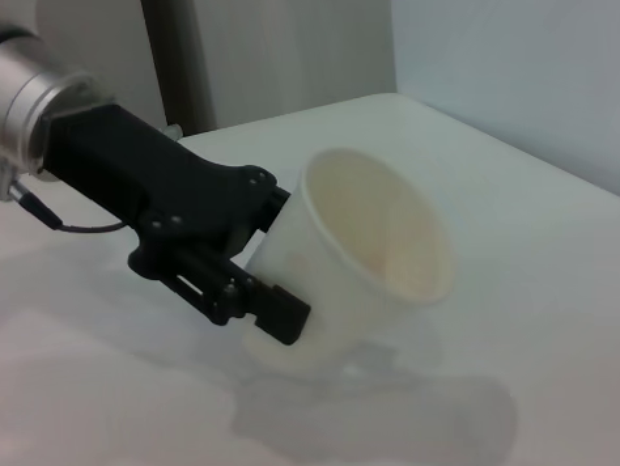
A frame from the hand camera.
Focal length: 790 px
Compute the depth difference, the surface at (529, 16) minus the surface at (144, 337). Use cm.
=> The surface at (529, 16) is 13.8 cm farther back.
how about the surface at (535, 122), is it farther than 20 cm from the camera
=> Yes
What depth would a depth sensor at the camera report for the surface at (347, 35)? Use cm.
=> 110.9 cm from the camera.
